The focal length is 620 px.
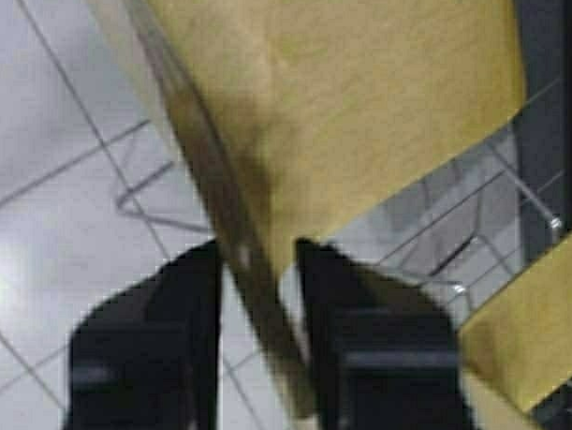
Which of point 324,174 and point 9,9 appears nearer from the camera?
point 324,174

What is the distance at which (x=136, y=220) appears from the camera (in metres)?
1.004

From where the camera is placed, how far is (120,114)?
927 millimetres

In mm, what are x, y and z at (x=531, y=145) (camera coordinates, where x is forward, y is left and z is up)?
(1465, -574, 162)

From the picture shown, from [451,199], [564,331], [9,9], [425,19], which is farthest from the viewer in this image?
[451,199]

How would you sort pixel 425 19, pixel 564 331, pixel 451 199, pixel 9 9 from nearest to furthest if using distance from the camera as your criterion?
1. pixel 425 19
2. pixel 9 9
3. pixel 564 331
4. pixel 451 199

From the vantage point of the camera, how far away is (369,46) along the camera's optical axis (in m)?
0.588

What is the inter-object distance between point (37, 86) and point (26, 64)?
0.033 metres

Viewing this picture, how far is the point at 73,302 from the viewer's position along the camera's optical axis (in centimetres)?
99.6

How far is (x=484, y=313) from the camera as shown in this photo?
885mm

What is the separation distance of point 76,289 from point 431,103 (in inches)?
25.04

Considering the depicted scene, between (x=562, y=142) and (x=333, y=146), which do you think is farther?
(x=562, y=142)

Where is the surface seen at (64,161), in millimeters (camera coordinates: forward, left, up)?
(912, 324, 78)

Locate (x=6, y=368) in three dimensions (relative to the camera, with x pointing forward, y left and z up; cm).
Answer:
(97.4, 44.1, -24.2)

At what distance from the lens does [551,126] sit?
1.474 meters

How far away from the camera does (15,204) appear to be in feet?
2.939

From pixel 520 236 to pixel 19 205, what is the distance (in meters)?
1.218

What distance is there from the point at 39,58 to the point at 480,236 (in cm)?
105.2

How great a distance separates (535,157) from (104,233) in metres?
1.036

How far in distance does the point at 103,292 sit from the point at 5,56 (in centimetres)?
39.5

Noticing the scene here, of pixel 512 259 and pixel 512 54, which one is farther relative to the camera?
pixel 512 259

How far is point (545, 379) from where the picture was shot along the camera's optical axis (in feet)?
3.529

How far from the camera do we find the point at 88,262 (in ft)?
3.233
